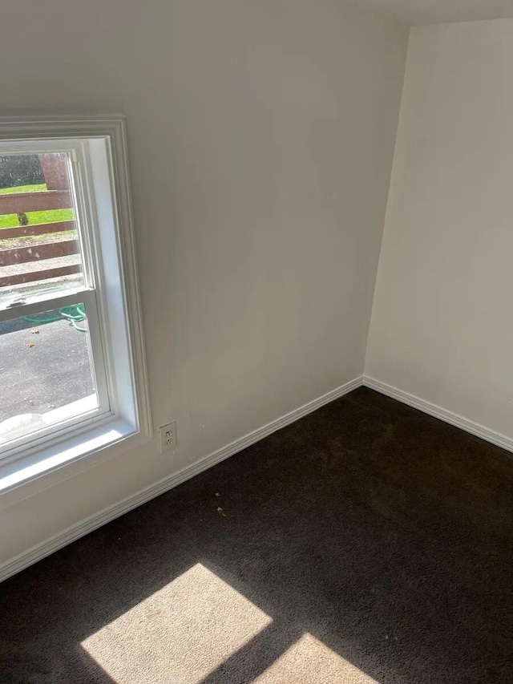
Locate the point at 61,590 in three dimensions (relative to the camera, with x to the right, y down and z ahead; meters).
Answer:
(-0.70, 0.89, 1.75)

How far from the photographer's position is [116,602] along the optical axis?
172 centimetres

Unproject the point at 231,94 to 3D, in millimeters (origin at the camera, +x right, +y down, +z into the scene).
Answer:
(-93, -914, 1803)

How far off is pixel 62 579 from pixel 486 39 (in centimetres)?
281

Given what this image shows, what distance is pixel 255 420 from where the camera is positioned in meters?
2.53

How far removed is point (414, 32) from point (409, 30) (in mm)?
31

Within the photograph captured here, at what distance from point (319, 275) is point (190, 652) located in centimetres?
172

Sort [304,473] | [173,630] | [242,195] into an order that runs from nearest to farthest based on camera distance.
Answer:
[173,630] < [242,195] < [304,473]

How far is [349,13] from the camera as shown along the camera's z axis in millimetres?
2059

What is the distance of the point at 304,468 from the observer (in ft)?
7.80

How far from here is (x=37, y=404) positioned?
183cm

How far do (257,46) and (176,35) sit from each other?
355 millimetres

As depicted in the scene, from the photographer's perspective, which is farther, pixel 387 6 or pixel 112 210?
pixel 387 6

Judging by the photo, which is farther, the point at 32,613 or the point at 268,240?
the point at 268,240

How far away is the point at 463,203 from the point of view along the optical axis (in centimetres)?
241

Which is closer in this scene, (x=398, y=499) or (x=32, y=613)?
(x=32, y=613)

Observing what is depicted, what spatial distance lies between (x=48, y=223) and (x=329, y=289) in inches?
57.1

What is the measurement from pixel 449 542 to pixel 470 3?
2.11 metres

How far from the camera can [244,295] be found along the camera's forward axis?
7.16ft

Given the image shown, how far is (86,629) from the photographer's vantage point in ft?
5.33

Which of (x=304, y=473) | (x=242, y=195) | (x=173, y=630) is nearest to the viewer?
(x=173, y=630)

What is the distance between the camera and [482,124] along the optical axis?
2.26m

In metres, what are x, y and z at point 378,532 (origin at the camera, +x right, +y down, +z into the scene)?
(0.51, 0.79, 2.04)
